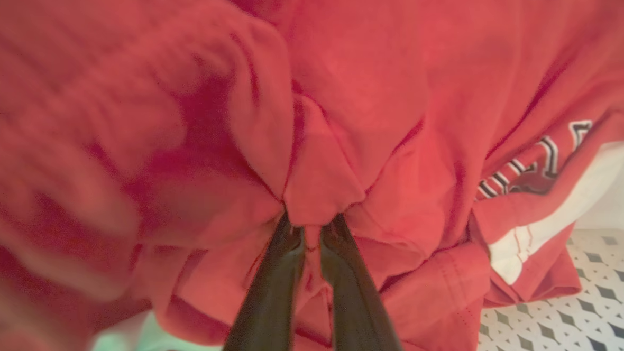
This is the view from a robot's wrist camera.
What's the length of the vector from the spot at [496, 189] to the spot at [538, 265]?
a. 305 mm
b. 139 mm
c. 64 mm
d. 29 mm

c.

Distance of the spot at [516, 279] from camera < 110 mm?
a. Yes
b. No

b.

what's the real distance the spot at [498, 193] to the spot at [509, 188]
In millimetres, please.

7 mm

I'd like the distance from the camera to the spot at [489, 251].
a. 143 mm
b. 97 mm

a.

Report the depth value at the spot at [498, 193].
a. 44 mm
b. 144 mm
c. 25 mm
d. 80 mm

b.

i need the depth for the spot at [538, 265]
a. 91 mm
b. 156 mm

b.

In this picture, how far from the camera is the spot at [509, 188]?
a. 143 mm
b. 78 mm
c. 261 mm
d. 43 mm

a.

